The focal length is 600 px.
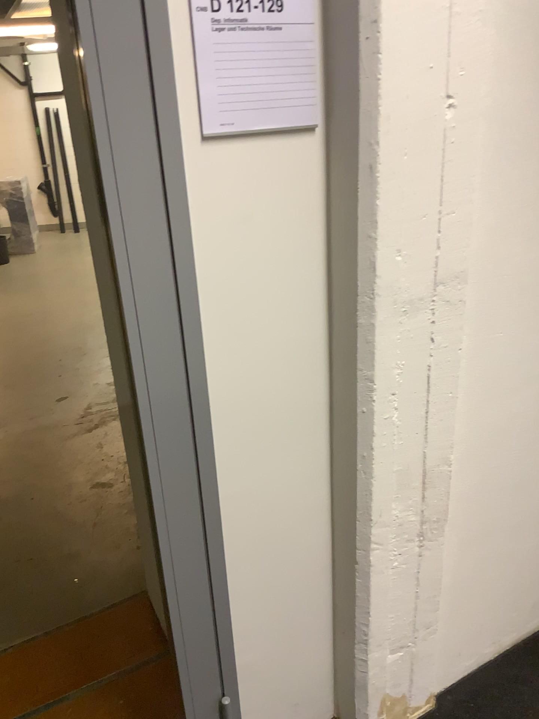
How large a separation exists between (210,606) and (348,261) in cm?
78

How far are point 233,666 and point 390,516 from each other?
0.51 meters

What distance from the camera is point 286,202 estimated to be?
1062mm

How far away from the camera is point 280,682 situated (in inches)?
58.3

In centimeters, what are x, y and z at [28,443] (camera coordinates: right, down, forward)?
(-148, 57, 369)

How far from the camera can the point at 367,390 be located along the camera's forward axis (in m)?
1.15

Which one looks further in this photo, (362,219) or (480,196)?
(480,196)

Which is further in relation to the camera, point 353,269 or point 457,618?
point 457,618

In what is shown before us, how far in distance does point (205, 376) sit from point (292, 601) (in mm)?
652

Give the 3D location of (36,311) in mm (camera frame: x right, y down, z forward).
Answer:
(-1182, -203, 3045)

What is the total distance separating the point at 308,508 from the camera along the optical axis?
1.34 meters

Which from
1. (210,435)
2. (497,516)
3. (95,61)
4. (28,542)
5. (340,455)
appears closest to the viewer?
(95,61)

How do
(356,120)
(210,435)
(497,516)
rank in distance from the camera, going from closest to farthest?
(356,120) → (210,435) → (497,516)

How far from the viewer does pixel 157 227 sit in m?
0.96

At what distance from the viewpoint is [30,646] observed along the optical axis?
2.08 metres

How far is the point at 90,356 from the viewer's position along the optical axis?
3285 mm

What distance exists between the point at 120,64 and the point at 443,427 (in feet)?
3.03

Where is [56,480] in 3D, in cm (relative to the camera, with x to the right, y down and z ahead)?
(-117, 71, 328)

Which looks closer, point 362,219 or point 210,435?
point 362,219

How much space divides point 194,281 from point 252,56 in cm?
37

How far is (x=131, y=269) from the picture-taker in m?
0.96

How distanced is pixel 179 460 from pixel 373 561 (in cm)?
51

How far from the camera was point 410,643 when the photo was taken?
1494 millimetres
